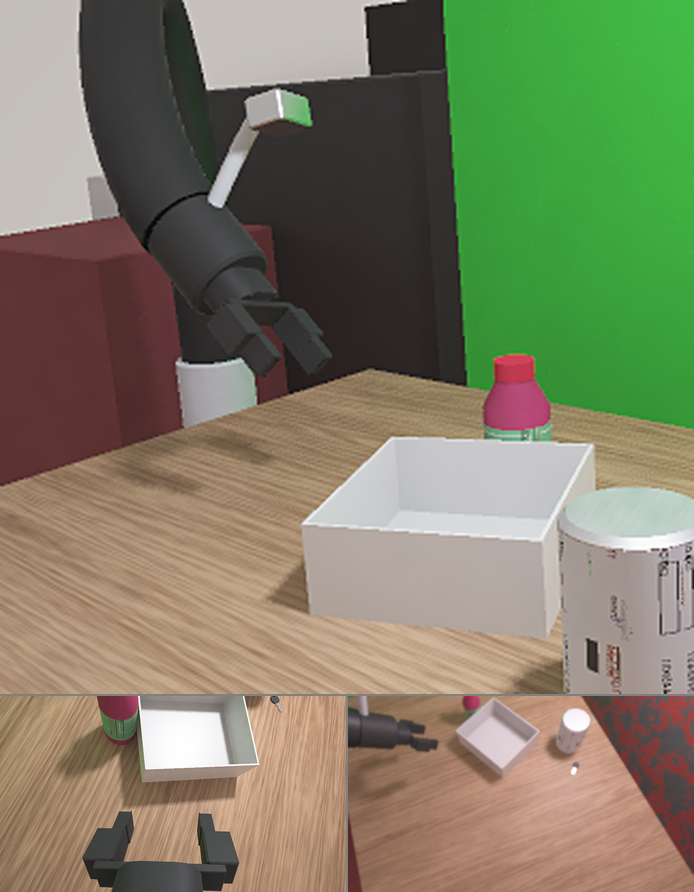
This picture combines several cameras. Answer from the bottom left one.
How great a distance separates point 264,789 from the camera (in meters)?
0.350

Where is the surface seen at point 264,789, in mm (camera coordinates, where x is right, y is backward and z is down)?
(170, -350, -9)

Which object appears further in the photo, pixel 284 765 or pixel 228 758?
pixel 284 765

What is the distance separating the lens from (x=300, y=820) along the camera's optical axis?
0.354 metres

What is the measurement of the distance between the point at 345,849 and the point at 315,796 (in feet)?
0.383

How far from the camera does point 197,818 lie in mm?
308

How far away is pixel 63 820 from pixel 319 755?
503 millimetres

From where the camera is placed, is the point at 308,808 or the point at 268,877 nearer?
the point at 268,877

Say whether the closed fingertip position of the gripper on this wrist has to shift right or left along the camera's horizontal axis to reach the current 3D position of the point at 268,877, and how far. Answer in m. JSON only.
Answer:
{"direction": "right", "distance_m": 0.168}

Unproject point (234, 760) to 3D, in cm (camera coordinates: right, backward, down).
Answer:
(11.2, -34.0, -6.1)

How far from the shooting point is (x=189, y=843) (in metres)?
0.295

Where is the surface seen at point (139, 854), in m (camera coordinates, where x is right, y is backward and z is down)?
(-0.048, -0.275, 0.089)

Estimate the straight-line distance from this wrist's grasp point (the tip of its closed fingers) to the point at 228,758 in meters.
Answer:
0.220

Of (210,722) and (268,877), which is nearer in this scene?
(268,877)

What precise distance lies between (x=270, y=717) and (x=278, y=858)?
0.922 feet

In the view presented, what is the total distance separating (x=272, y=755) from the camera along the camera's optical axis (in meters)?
0.372

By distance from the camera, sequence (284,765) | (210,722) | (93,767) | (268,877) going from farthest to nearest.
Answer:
(284,765) > (210,722) > (268,877) > (93,767)

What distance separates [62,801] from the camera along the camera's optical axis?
0.266 metres

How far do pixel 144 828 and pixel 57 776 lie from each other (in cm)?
14.7

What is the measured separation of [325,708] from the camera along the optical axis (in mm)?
439

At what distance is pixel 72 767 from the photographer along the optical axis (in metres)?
0.279

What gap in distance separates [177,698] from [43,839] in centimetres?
30.6

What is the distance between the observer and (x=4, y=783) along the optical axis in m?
0.254

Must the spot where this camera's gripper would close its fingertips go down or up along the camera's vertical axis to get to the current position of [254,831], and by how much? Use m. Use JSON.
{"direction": "down", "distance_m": 0.039}

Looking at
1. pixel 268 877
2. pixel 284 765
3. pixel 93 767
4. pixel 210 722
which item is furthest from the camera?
pixel 284 765

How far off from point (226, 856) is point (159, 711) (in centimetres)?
28.2

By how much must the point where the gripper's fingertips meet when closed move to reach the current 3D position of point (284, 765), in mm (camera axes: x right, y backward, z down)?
(229, -198, -83)
